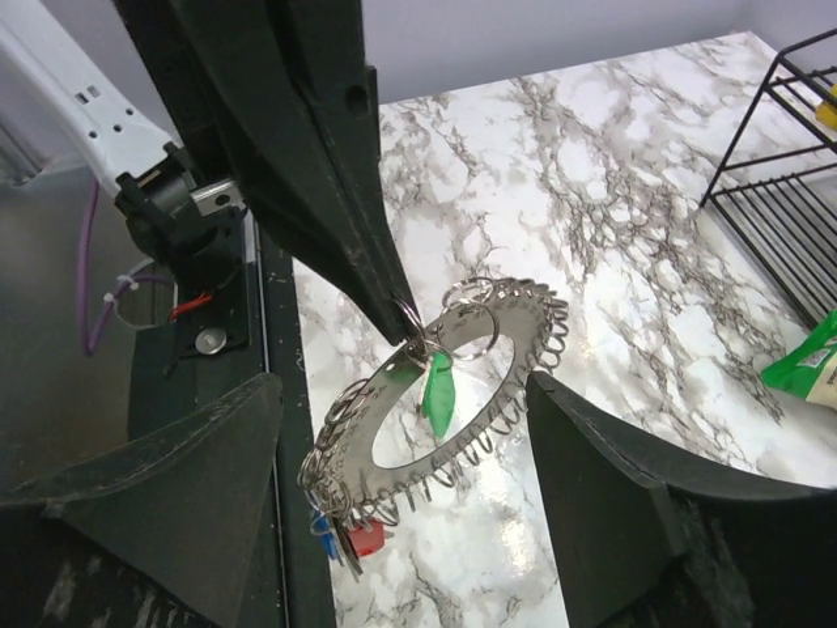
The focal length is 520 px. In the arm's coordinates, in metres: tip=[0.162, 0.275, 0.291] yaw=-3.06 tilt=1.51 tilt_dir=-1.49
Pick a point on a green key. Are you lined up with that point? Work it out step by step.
Green key: at (440, 393)
Spot straight below the gripper: (434, 570)
Gap right in the picture: about 0.011 m
Gap up in the picture: about 0.015 m
Picture right, in the arm's axes = (cos(yaw), sin(yaw)) = (cos(-3.06), sin(-3.06)) = (-0.997, -0.082)
Picture up, in the arm's axes = (-sin(yaw), cos(yaw)) = (0.082, -0.997)
Move = gap right * picture right + gap up * picture up = 0.011 * (-0.997, -0.082) + 0.015 * (0.082, -0.997) = (-0.010, -0.016) m
New position = tip + move = (0.162, 0.275) + (-0.010, -0.016) = (0.152, 0.259) m
Length of the move = sqrt((-0.010)^2 + (-0.016)^2) = 0.019 m
Lined up (within 0.02 m)? 0.019 < 0.02, so yes
